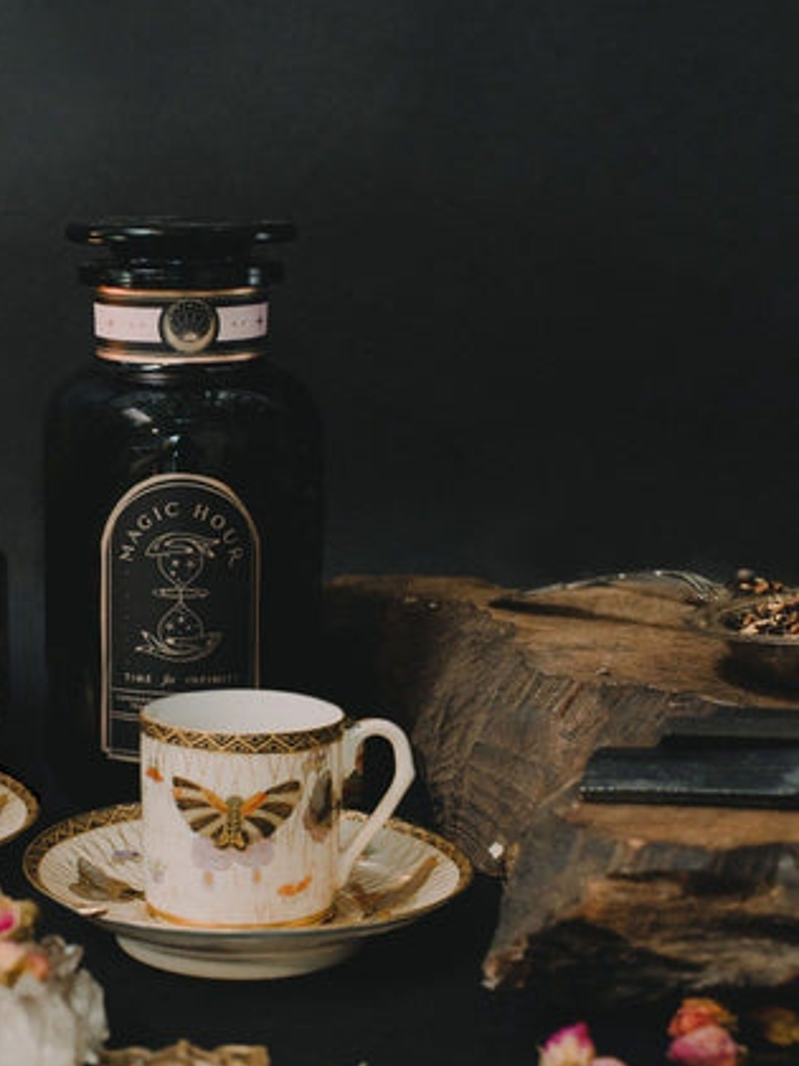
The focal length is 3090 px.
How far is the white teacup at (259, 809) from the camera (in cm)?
87.4
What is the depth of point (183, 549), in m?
1.01
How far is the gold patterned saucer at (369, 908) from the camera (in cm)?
90.2
